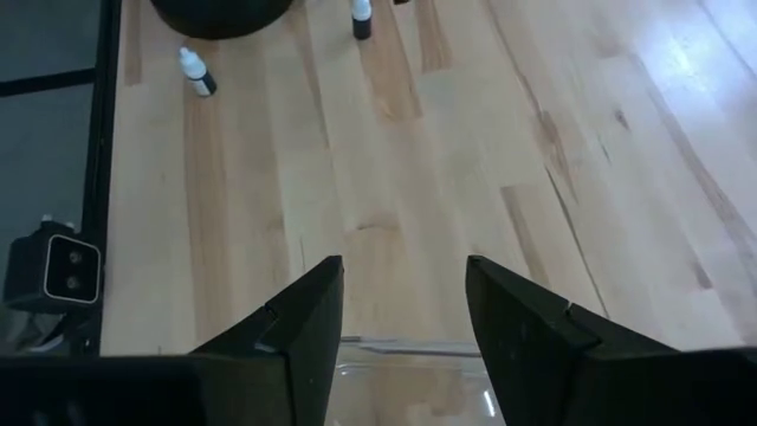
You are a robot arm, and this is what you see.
Input: left or right to line up w/ the white-capped bottle seen at (193, 65)? Use a full sentence.
Output: Relative to my fingers, the white-capped bottle seen at (193, 65) is on my left.
Input: I'd like the distance from the camera to the white-capped bottle seen at (193, 65). Use a full sentence.
Output: Seen from the camera, the white-capped bottle seen at (193, 65) lies at a depth of 0.320 meters.
